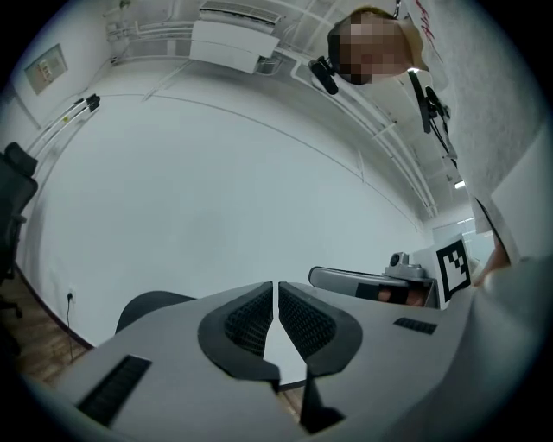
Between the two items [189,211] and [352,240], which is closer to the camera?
[189,211]

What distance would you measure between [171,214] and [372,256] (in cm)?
182.4

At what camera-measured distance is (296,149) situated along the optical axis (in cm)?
115.2

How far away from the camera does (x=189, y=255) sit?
2.051 ft

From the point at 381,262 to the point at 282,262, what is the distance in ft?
4.371

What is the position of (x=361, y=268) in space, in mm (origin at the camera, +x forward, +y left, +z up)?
(1103, -826, -483)

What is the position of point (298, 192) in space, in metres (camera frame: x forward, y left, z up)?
(1.016, -0.170, 0.213)

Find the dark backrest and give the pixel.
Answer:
(150, 306)

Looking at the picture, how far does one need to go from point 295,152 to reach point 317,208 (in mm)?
567

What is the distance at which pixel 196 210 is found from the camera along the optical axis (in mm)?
696

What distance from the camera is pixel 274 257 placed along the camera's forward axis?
80.9cm

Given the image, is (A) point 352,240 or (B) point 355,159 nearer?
(A) point 352,240

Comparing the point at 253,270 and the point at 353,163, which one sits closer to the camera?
the point at 253,270

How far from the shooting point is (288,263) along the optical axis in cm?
83.4

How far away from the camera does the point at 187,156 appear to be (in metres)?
0.741

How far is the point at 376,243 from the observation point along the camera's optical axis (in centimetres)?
131.1

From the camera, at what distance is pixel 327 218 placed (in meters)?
1.073

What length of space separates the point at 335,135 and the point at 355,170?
583mm
